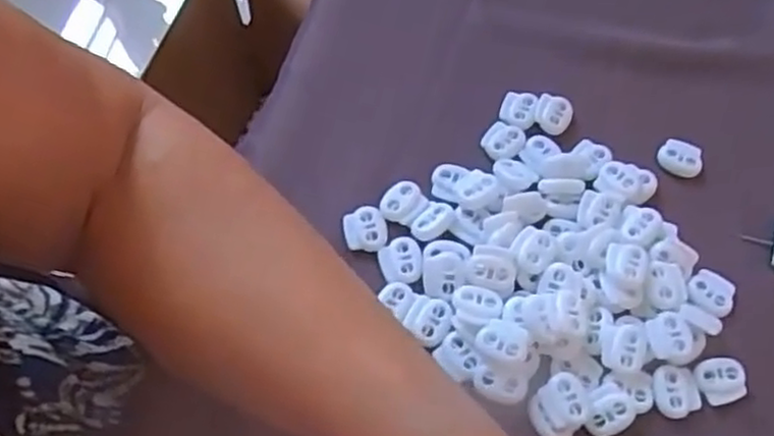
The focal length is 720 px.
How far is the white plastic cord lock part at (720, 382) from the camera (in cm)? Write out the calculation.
Opposite edges: (695, 379), (746, 379)
Physical size ≈ 2.2 cm
Size in the image = 746 − 695 = 51 px
Depth = focal length × physical size ÷ size in the image = 720 × 2.2 ÷ 51 = 31.1 cm
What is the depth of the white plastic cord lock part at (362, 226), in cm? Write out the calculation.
Opposite edges: (365, 206), (366, 252)
Physical size ≈ 2.2 cm
Size in the image = √((366 − 365)² + (252 − 206)²) = 46 px
Depth = focal length × physical size ÷ size in the image = 720 × 2.2 ÷ 46 = 34.4 cm
